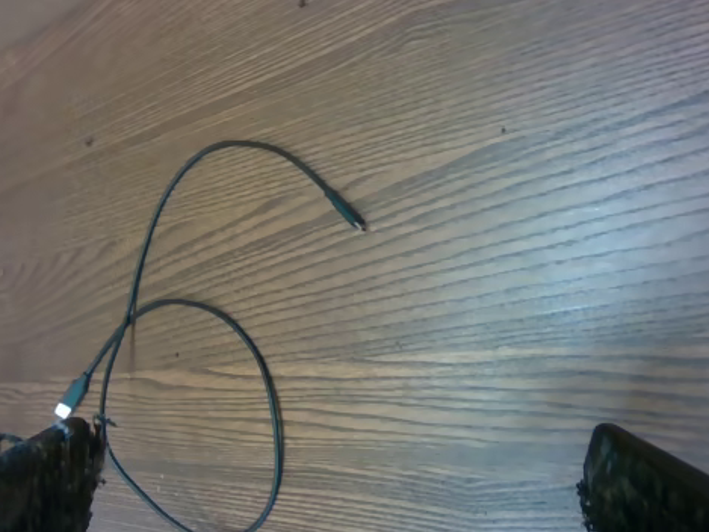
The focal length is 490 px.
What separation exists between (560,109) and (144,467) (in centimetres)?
40.9

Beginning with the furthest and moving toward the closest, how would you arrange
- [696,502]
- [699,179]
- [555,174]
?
[555,174] > [699,179] > [696,502]

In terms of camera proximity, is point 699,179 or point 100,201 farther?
point 100,201

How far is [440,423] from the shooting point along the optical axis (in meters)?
0.295

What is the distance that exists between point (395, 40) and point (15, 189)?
45.0 centimetres

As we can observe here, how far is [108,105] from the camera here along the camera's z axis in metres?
0.465

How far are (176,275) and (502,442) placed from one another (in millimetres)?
281

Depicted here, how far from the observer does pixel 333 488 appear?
324 millimetres

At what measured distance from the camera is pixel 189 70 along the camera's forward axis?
0.417 meters

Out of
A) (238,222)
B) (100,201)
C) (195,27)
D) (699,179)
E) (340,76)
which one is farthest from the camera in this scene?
(100,201)

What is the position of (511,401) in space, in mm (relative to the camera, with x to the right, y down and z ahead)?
(89, 76, 277)

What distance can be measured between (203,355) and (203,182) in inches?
5.52

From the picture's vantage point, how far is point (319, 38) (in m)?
0.358

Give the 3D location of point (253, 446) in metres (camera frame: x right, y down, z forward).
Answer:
(-0.074, 0.132, 0.357)

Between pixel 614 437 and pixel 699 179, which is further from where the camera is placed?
pixel 699 179

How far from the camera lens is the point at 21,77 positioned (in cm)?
54.1

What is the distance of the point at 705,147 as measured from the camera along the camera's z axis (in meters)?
0.244

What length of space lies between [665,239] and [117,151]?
0.442m

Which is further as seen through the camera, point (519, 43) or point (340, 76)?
point (340, 76)

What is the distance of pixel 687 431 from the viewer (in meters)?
0.238

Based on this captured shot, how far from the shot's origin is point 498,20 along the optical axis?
297mm

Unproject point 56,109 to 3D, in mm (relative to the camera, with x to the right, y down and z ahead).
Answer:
(-310, -163, 505)

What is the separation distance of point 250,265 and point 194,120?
0.140m
